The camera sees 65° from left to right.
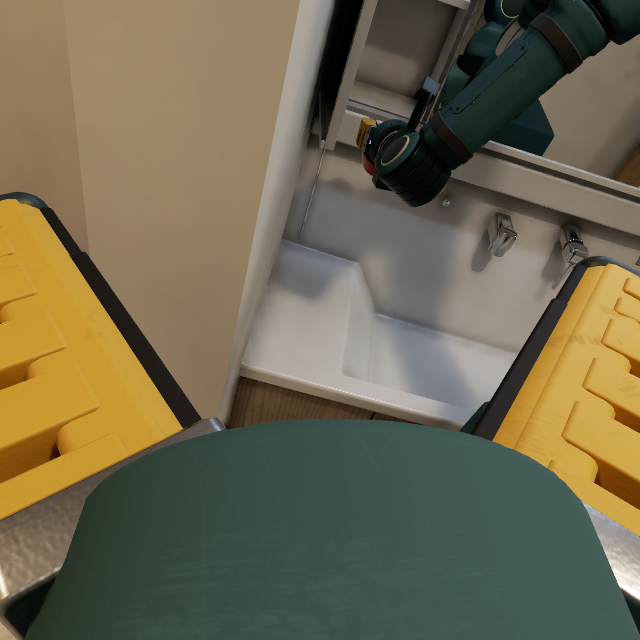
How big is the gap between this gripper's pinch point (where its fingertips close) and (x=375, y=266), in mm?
922

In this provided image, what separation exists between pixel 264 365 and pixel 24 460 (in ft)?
2.400

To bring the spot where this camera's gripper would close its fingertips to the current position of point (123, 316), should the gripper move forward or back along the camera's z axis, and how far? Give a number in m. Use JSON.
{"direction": "back", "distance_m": 0.038}

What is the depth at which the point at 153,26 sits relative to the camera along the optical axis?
0.308m

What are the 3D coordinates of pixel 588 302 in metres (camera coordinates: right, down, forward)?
(0.053, -0.003, 0.098)

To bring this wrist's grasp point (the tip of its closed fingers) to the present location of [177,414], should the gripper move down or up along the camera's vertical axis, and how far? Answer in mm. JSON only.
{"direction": "down", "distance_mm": 22}

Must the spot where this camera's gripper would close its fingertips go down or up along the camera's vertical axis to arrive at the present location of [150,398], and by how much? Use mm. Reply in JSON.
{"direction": "down", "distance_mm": 20}

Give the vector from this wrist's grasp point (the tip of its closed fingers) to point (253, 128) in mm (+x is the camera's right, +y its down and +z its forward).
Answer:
(-46, -124, 228)

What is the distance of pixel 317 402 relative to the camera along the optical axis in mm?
836

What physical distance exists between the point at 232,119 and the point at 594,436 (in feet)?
1.078

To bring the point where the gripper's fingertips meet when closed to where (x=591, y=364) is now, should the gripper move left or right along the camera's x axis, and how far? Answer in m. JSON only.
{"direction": "right", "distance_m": 0.046}

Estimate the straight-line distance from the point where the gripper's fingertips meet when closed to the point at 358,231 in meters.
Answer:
0.902

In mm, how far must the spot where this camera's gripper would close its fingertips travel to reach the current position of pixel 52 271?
57

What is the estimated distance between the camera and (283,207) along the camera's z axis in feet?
2.535

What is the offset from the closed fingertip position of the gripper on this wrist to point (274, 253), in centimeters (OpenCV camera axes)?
(-8.4, -11.4, 80.3)

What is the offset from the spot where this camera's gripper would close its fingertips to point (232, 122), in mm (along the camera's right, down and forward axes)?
(-61, -128, 227)

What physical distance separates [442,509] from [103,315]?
6.1 centimetres

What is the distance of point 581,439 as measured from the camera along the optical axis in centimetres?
7.1

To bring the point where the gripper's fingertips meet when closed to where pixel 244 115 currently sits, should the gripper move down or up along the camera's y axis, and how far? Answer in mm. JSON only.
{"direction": "up", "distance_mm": 131}

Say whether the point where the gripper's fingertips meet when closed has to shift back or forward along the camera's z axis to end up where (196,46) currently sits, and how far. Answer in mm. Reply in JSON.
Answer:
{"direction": "forward", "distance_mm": 195}
